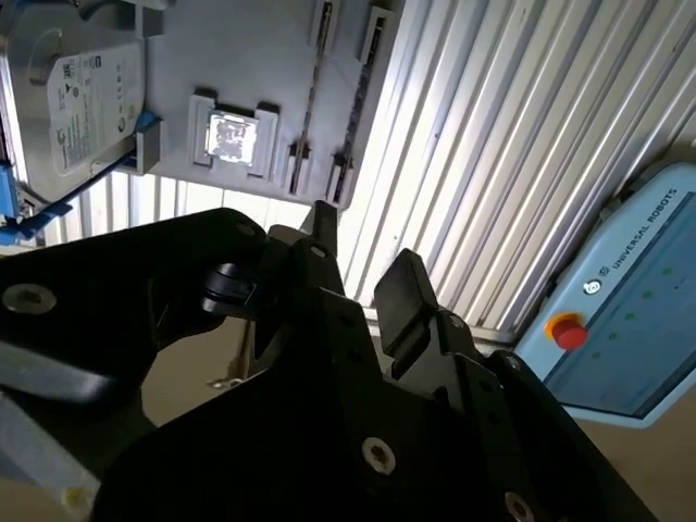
point-to-point distance the spot at pixel (494, 315)–the spot at pixel (157, 161) (centimeters): 35.6
the spot at pixel (494, 315) camera range (centimeters): 45.7
direct distance the spot at pixel (560, 111)–the spot at pixel (654, 287) (centimeters): 19.6
the spot at pixel (560, 111) camera range (centimeters): 34.5
direct distance the spot at pixel (35, 352)–the spot at pixel (308, 231) (centimeters): 8.1
distance camera to the spot at pixel (157, 161) (centimeters): 33.4
the spot at pixel (308, 231) distance to camera (centimeters): 13.1
the spot at pixel (365, 214) depth from viewpoint (centimeters): 38.6
